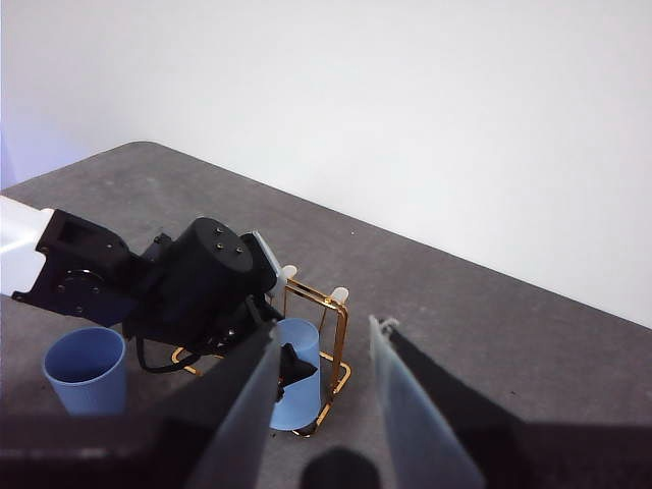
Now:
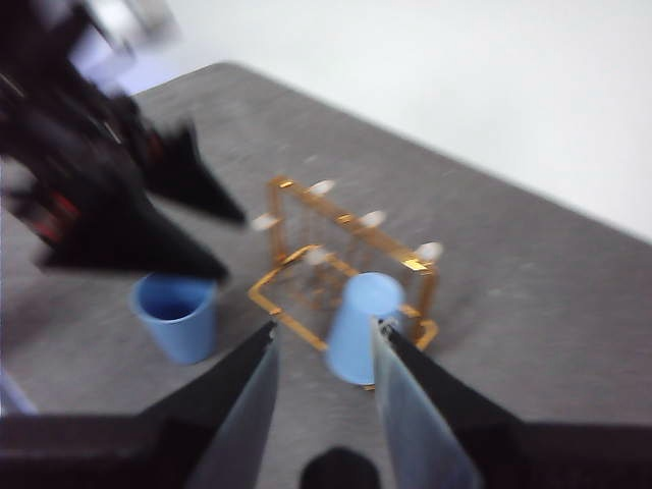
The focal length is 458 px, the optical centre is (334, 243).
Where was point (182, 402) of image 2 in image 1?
on the gripper
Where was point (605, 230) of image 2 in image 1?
[488, 274]
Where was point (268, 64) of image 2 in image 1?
[183, 142]
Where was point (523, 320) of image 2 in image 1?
hidden
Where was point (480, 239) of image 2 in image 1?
[383, 288]
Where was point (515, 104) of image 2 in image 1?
[402, 171]
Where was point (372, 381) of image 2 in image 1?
[286, 423]
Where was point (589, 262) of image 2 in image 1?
[475, 301]
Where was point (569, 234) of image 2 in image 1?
[458, 279]
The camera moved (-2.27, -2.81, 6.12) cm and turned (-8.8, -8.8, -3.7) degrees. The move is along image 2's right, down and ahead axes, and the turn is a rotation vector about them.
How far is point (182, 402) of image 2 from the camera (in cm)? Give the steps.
In image 1: it moves with the camera, so can't triangulate
Depth: about 8.2 cm
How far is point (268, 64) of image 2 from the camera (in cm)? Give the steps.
In image 1: (183, 142)
Lens distortion: small
Without the rotation = (183, 142) rotated by (8.8, 8.8, 3.7) degrees = (262, 63)
Shift in x = 262 - 268 = -6 px, too small to triangulate
Depth: about 104.1 cm
